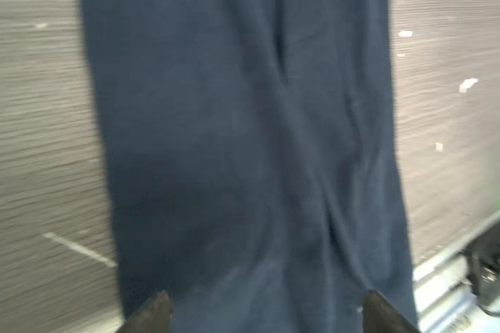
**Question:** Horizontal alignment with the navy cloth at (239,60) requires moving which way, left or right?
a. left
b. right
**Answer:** a

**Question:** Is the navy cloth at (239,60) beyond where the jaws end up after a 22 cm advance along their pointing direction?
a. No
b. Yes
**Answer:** a

